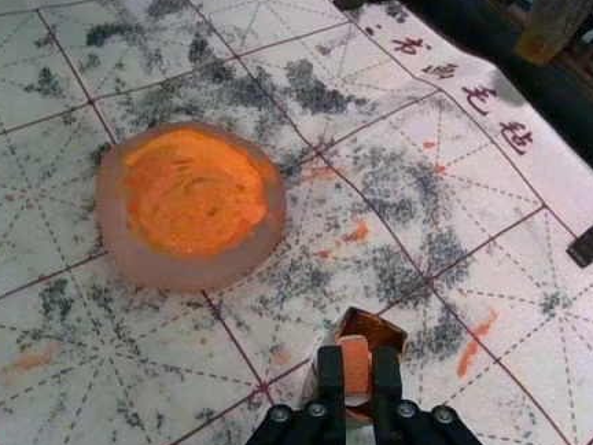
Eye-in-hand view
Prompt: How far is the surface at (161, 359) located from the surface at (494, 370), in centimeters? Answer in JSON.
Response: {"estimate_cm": 15.3}

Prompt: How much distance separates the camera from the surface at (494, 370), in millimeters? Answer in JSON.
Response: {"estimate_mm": 254}

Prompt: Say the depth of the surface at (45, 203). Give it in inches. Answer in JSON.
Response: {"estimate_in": 11.3}

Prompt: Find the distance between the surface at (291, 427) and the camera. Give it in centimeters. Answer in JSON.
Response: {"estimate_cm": 13.4}

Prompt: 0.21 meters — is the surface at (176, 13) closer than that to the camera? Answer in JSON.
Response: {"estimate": false}

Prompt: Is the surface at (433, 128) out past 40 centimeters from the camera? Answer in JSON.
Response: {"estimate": false}

